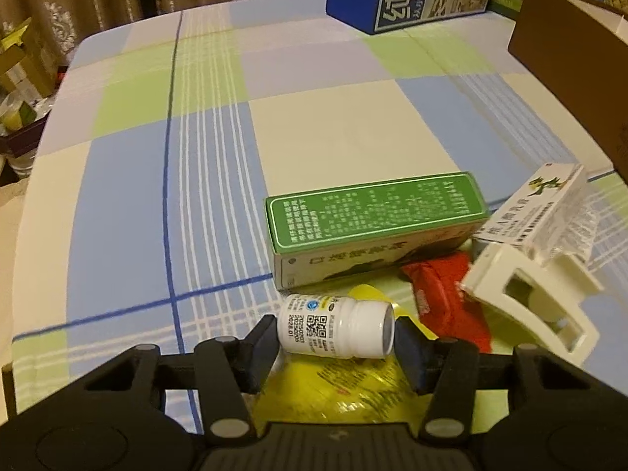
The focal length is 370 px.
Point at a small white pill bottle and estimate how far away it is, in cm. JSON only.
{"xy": [334, 327], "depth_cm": 14.3}
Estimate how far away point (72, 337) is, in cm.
17.2
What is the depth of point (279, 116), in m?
0.294
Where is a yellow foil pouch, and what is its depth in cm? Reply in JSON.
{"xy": [347, 389], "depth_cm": 16.0}
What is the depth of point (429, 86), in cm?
34.3
